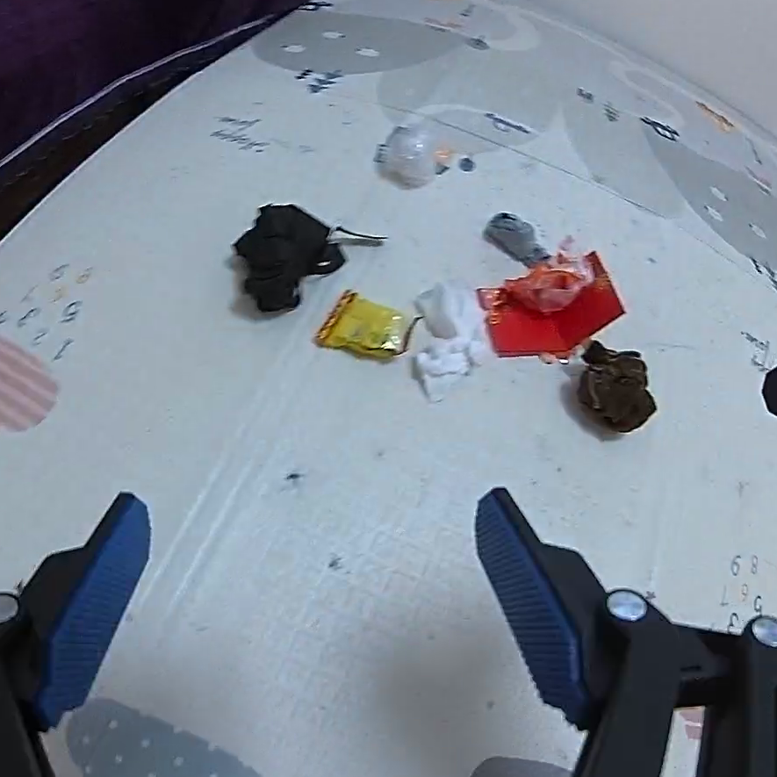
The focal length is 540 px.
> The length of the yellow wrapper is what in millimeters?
76 millimeters.
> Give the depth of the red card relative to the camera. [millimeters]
528 millimeters.
